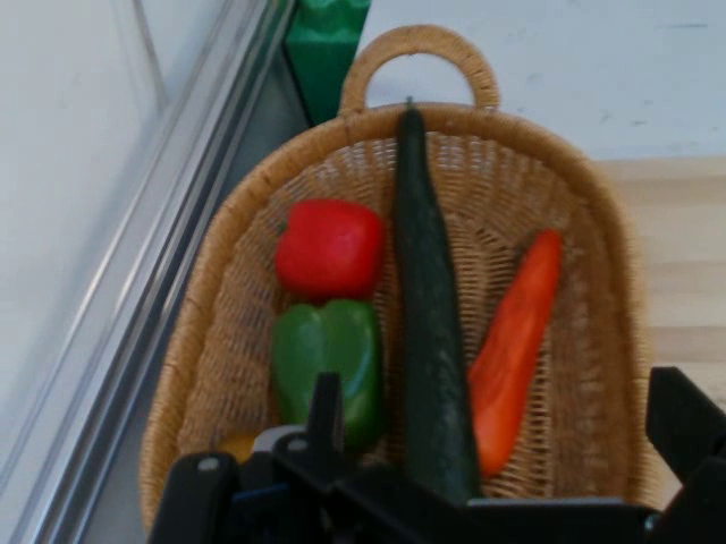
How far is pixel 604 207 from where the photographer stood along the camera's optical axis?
0.412 metres

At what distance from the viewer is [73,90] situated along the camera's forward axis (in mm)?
567

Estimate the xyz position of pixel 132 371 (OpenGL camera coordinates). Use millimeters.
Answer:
(-183, -79, -545)

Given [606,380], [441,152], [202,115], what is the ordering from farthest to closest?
[202,115] → [441,152] → [606,380]

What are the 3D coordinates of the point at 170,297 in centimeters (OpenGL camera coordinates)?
(-16.4, -2.2, -58.5)

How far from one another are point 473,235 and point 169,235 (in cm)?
26.8

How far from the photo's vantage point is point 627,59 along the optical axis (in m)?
0.592

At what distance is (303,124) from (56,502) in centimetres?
64.0

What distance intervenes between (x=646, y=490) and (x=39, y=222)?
46.0cm

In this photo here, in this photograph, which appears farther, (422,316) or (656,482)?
(422,316)

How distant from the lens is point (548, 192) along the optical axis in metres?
0.459

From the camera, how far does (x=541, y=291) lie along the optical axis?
42.6 cm

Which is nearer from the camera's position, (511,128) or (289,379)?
(289,379)

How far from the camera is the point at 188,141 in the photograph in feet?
2.138

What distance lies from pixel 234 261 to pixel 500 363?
0.612 ft

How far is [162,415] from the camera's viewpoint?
37.8cm

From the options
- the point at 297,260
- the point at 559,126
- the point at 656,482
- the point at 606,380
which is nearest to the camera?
the point at 656,482

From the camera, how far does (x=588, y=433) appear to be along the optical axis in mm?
385

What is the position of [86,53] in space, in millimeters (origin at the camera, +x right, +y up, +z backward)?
(-232, 183, -580)

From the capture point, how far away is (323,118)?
3.094ft

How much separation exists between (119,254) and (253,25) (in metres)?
0.295

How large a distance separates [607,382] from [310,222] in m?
0.197

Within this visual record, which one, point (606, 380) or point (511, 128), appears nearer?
point (606, 380)
